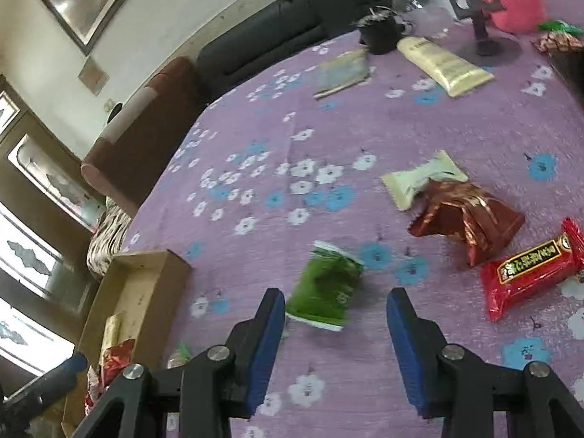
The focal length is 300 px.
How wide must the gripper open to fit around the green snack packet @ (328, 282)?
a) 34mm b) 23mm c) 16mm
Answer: a)
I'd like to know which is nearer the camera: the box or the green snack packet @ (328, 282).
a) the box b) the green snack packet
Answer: b)
